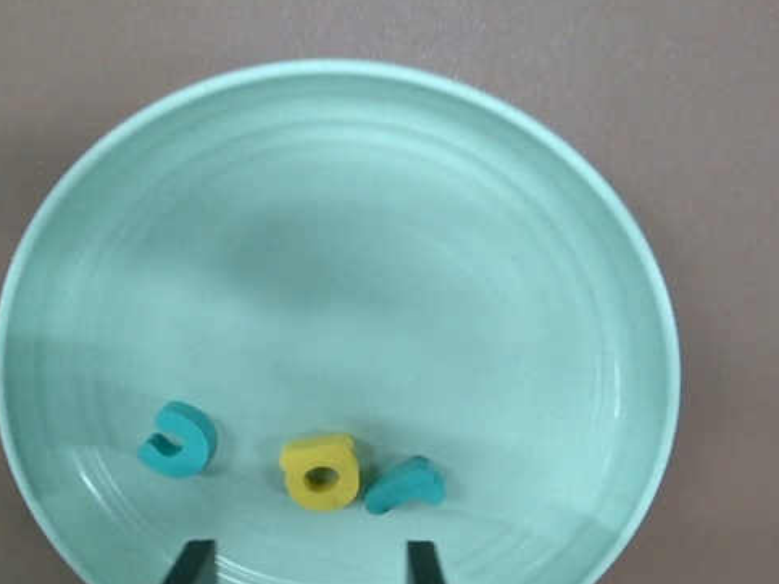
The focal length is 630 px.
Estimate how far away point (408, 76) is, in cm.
15.2
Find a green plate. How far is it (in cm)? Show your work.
Pixel: (344, 233)
Edges: (43, 206), (632, 535)
Apparent size = √((632 − 43)² + (535 − 206)²) = 675 px
Real size ≈ 19.4 cm
Depth = focal length × real size / apparent size = 630 × 19.4 / 675 = 18.1 cm
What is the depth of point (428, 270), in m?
0.188
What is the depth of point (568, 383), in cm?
19.6
